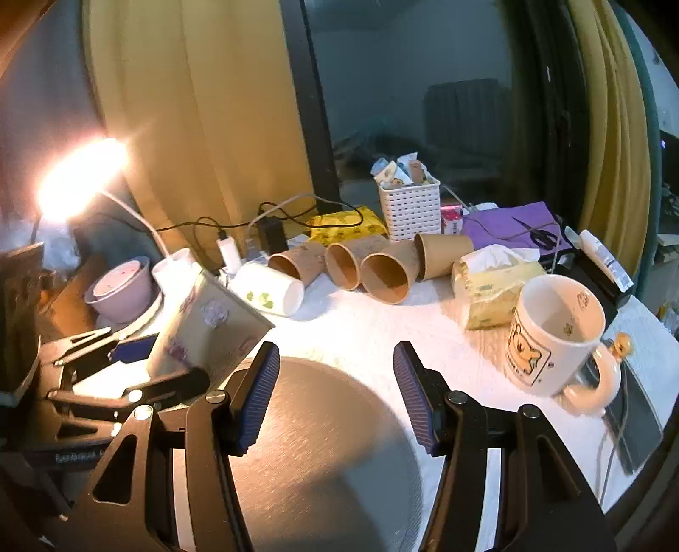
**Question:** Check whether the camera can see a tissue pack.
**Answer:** yes

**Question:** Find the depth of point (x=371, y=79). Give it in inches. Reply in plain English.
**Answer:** 18.8 in from the camera.

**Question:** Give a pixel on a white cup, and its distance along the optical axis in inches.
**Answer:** (x=269, y=293), 13.3 in

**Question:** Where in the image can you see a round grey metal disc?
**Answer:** (x=322, y=458)

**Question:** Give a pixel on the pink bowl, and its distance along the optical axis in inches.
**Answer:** (x=121, y=288), 13.4 in

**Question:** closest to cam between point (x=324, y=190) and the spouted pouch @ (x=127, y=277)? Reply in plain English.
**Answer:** I don't see the spouted pouch anywhere in the frame.

